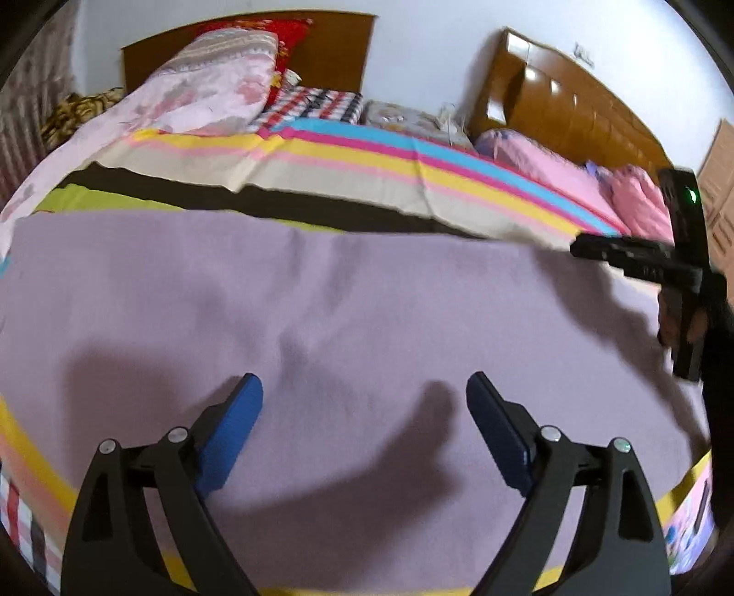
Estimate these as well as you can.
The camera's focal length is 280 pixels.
From where the picture was taken, point (390, 115) is about 42.9 inches away.
From where the picture was taken, point (441, 389) is about 5.3 inches away.
From where the picture was taken, point (497, 104) is about 42.4 inches away.
